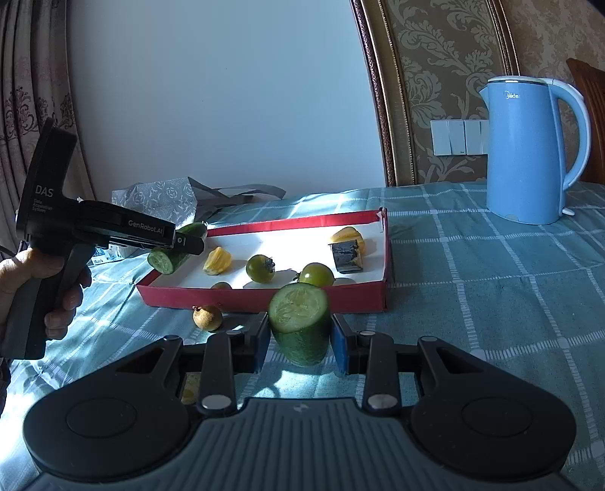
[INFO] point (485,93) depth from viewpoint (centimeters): 34.1
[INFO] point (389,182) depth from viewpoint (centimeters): 66.2
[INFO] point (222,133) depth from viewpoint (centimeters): 80.8
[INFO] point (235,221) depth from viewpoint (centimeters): 60.5
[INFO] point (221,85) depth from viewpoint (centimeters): 73.7
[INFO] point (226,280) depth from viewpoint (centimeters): 36.5
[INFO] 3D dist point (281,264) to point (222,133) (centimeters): 62.1
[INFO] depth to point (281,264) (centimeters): 37.3
